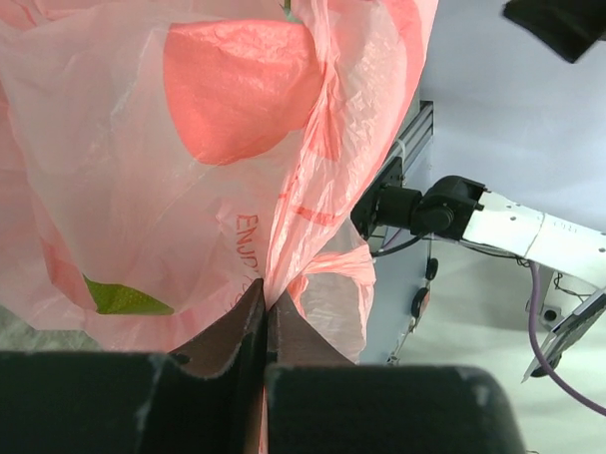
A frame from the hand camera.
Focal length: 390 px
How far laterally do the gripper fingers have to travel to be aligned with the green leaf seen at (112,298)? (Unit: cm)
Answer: left 7.5 cm
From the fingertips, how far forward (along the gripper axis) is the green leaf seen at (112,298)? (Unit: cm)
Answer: about 1.2 cm
